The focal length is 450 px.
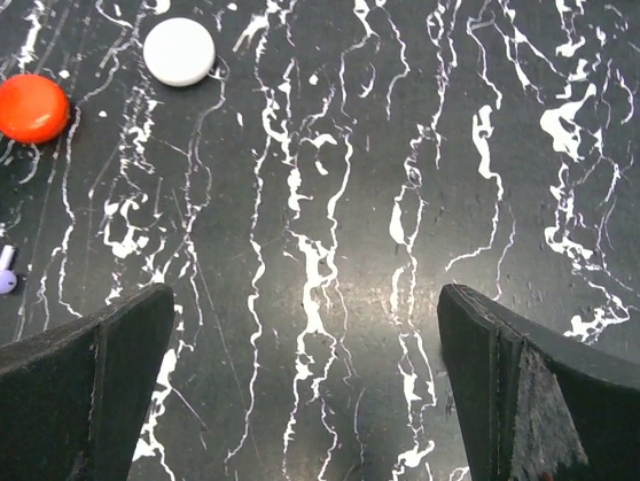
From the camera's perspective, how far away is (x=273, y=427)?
270mm

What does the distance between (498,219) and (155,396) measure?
243 mm

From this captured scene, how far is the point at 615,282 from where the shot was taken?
272 mm

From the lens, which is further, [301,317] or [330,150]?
[330,150]

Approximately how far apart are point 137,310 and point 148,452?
0.197 meters

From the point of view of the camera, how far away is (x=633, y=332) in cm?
26.5

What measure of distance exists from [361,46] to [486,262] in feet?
0.580

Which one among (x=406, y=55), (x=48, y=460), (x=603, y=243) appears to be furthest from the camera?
(x=406, y=55)

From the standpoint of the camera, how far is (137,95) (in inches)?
13.02

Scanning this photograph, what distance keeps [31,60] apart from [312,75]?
0.217 meters

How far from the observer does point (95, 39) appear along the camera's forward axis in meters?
0.346

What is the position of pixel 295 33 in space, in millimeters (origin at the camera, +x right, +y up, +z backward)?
(-18, 152, -332)

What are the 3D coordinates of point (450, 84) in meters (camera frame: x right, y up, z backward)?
(0.091, 0.109, -0.313)

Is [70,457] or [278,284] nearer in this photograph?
[70,457]

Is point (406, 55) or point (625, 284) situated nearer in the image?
point (625, 284)

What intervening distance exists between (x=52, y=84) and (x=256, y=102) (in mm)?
145

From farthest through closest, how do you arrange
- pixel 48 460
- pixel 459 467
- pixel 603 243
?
1. pixel 603 243
2. pixel 459 467
3. pixel 48 460

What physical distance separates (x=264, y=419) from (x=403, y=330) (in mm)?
100

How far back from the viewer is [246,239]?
29.9 cm

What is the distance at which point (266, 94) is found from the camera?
1.058ft

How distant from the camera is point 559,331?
0.882 ft

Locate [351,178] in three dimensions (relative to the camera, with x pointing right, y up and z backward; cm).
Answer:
(2.1, 4.1, -30.2)

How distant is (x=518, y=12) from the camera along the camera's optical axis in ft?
1.055
